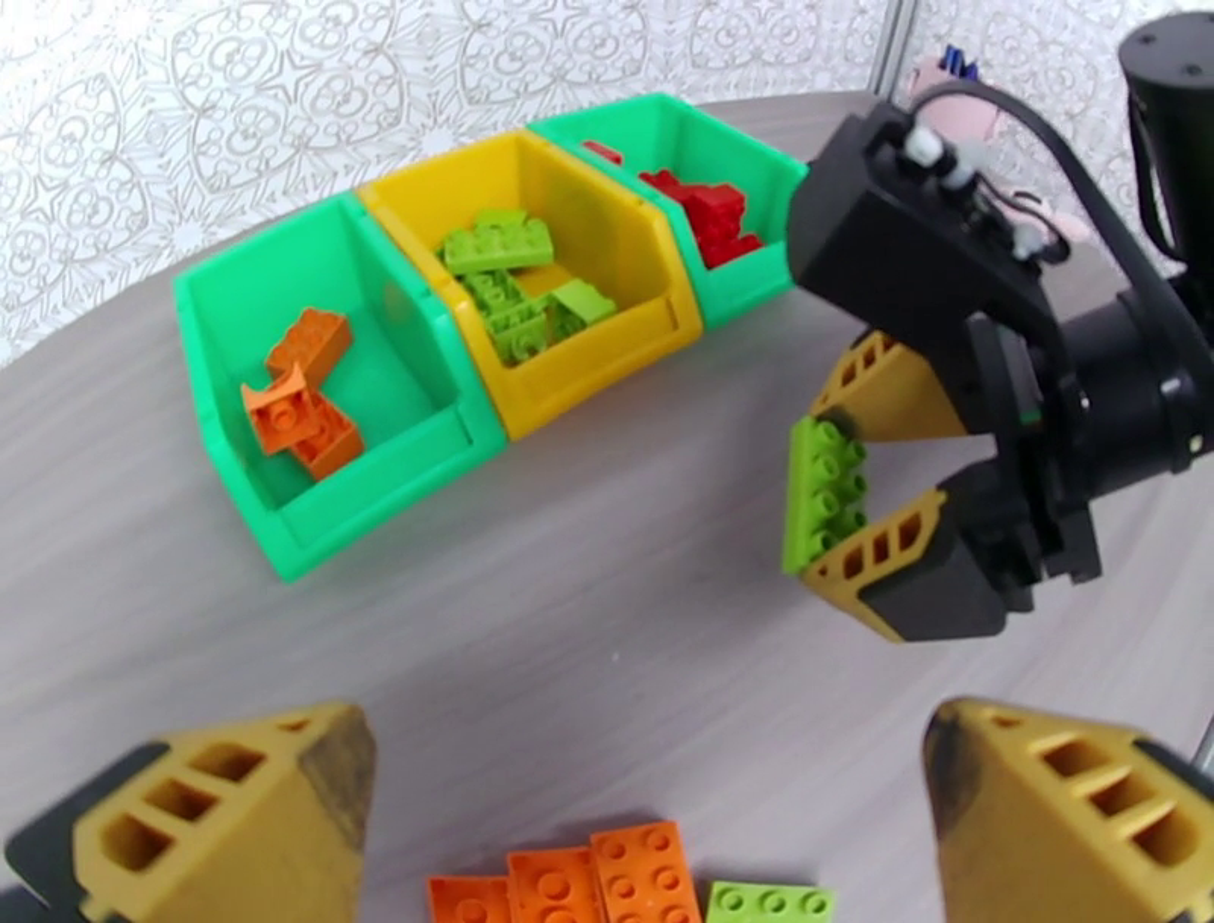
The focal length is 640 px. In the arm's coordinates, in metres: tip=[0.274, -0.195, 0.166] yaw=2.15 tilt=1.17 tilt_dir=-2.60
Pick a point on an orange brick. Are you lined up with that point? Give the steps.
Orange brick: at (642, 873)
Where the gripper would land, going straight down: (606, 824)
Gap right in the image ≈ 0.012 m
Gap up in the image ≈ -0.021 m
Image right, in the arm's axes = (cos(yaw), sin(yaw)) = (cos(2.15), sin(2.15)) = (-0.547, 0.837)
Image up, in the arm's axes = (-sin(yaw), cos(yaw)) = (-0.837, -0.547)
Move = gap right × image right + gap up × image up = 0.012 × (-0.547, 0.837) + (-0.021) × (-0.837, -0.547) = (0.011, 0.022) m
New position = tip + move = (0.274, -0.195) + (0.011, 0.022) = (0.285, -0.173) m
Distance to move = √(0.011² + 0.022²) = 0.025 m
Lined up (within 0.02 m)? 0.025 ≥ 0.02, so no
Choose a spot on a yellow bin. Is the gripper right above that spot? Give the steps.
Yellow bin: at (613, 242)
Where the gripper would land, going straight down: (606, 824)
Gap right in the image ≈ -0.004 m
Gap up in the image ≈ 0.282 m
Image right, in the arm's axes = (cos(yaw), sin(yaw)) = (cos(2.15), sin(2.15)) = (-0.547, 0.837)
Image up, in the arm's axes = (-sin(yaw), cos(yaw)) = (-0.837, -0.547)
Move = gap right × image right + gap up × image up = -0.004 × (-0.547, 0.837) + 0.282 × (-0.837, -0.547) = (-0.234, -0.158) m
New position = tip + move = (0.274, -0.195) + (-0.234, -0.158) = (0.040, -0.353) m
Distance to move = √((-0.234)² + (-0.158)²) = 0.282 m
Lined up (within 0.02 m)? 0.282 ≥ 0.02, so no
